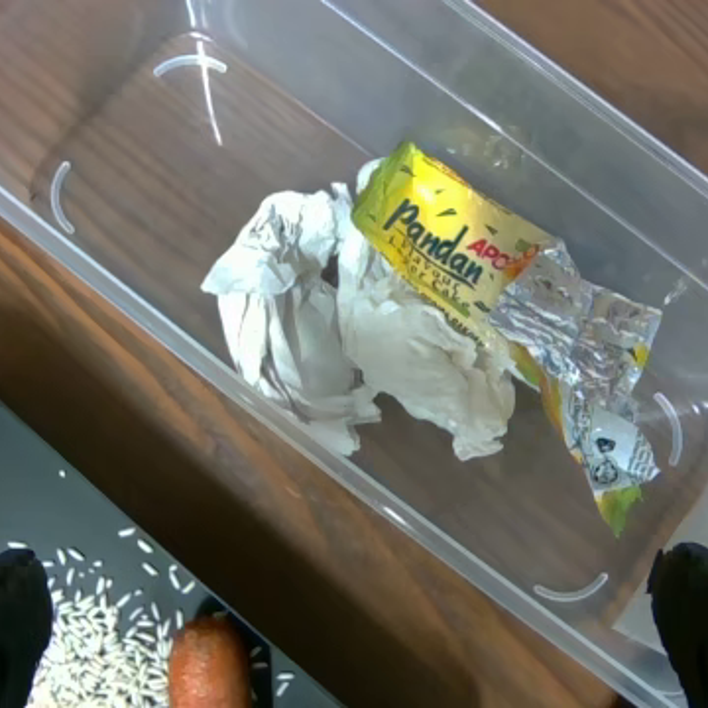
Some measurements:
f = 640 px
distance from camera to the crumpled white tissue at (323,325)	24 centimetres
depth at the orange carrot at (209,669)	21 centimetres
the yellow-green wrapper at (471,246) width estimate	6 centimetres
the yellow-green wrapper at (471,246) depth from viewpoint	24 centimetres
